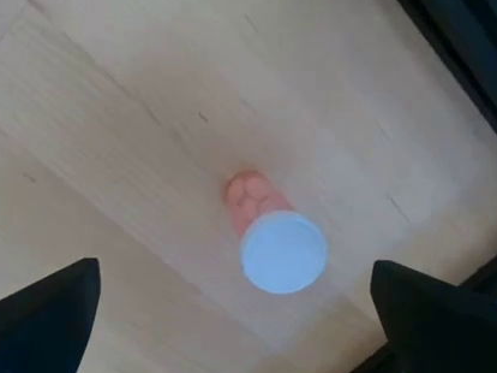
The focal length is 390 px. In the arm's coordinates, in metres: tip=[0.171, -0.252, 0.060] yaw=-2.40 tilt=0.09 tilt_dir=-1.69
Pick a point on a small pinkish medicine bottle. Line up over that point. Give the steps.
Small pinkish medicine bottle: at (285, 246)
Where the gripper would land: (233, 259)
Error right in the image: about 0.015 m
Error up in the image: about 0.005 m
Image right, in the arm's axes = (cos(yaw), sin(yaw)) = (cos(-2.40), sin(-2.40)) = (-0.737, -0.675)
Image up, in the arm's axes = (-sin(yaw), cos(yaw)) = (0.675, -0.737)
Move = error right * image right + error up * image up = 0.015 * (-0.737, -0.675) + 0.005 * (0.675, -0.737) = (-0.008, -0.014) m
Target = tip + move = (0.171, -0.252) + (-0.008, -0.014) = (0.163, -0.266) m
Length of the move = sqrt((-0.008)^2 + (-0.014)^2) = 0.016 m
Lined up before moving (within 0.02 m)? 0.016 < 0.02, so yes
